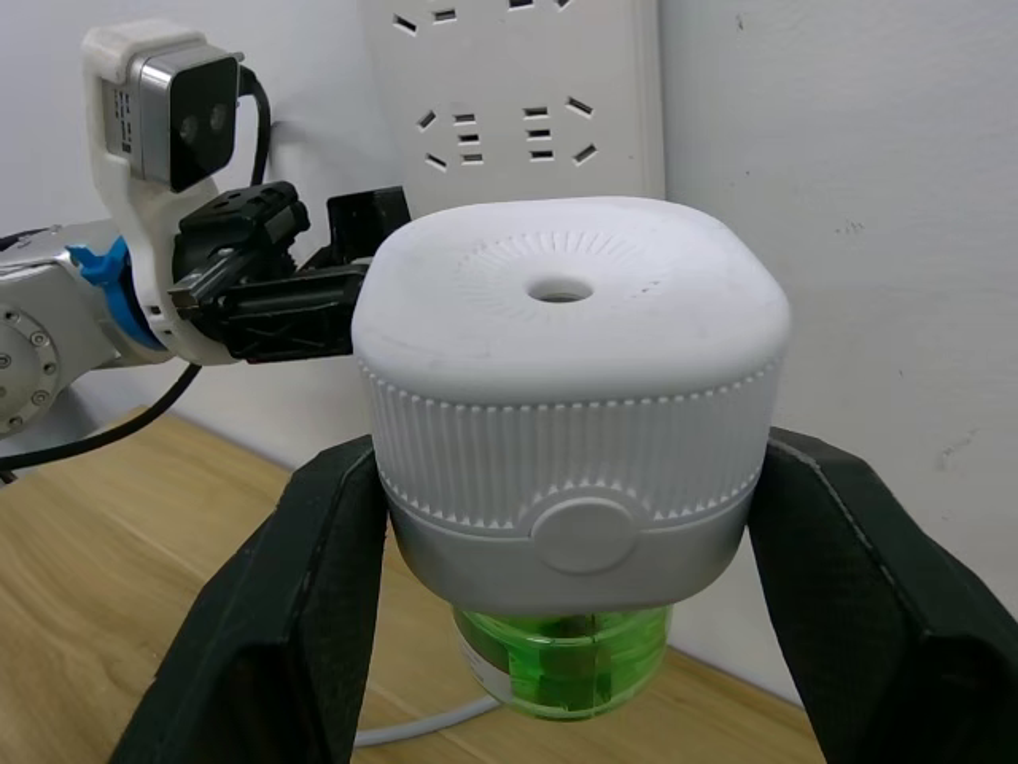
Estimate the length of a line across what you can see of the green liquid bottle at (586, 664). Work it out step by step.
Actual size ≈ 3.3 cm
Edge pixels: (472, 665), (659, 664)
Size in the image = sqrt((659 - 472)^2 + (665 - 664)^2) = 187 px
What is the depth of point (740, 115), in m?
0.184
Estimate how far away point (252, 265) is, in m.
0.212
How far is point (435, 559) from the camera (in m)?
0.082
